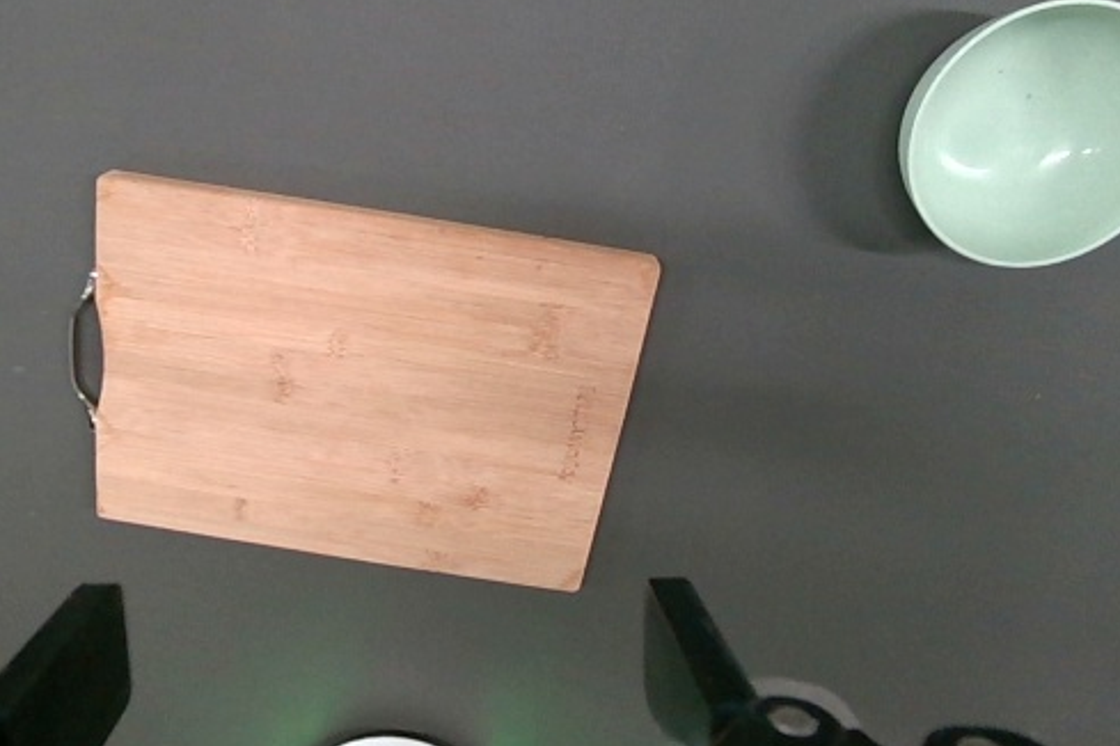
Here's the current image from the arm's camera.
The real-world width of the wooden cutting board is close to 32.4 cm.
